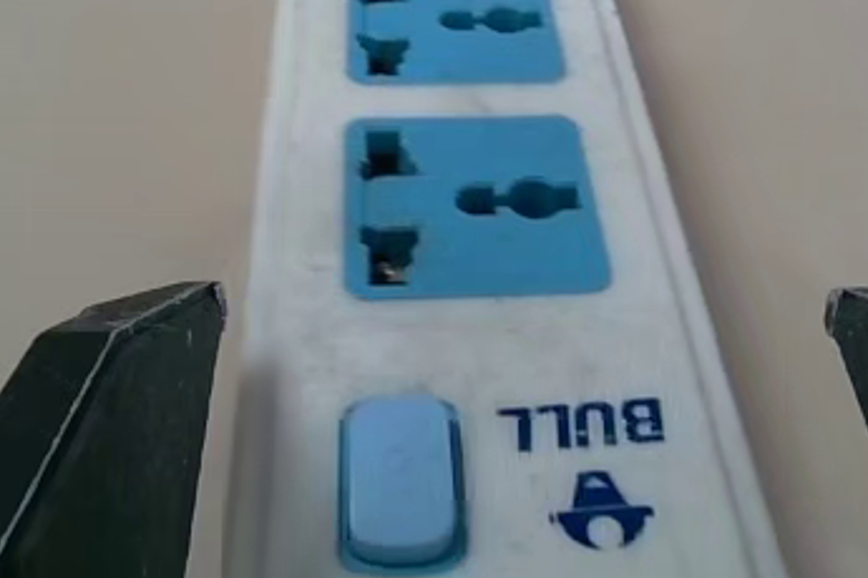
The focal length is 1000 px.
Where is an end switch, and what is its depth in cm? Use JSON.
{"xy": [401, 483], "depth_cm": 9.3}
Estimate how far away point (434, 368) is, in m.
0.104
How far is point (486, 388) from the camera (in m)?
0.102
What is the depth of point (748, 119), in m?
0.196
